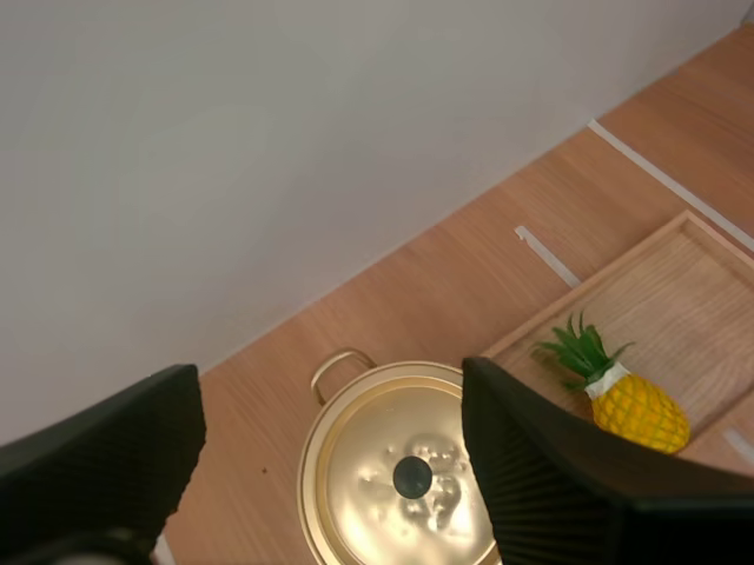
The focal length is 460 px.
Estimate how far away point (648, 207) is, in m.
0.48
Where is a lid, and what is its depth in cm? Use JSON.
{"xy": [407, 477], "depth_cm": 29.8}
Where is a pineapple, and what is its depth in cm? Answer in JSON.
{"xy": [624, 404], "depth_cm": 34.1}
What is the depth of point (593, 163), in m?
0.51
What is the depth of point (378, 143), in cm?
34.8
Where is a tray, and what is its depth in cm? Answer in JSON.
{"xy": [695, 296], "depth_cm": 42.6}
